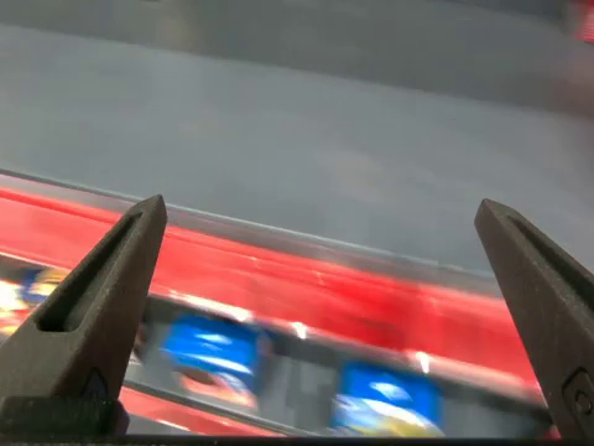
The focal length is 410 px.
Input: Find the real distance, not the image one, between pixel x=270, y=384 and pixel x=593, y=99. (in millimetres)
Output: approx. 471 millimetres
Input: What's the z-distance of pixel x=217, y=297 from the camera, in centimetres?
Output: approx. 20.3 centimetres
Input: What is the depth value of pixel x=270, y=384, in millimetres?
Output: approx. 543 millimetres
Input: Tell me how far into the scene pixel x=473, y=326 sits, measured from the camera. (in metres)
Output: approx. 0.180 metres
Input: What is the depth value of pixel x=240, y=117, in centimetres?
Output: approx. 24.5 centimetres
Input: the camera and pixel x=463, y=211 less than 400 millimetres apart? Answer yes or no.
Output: yes
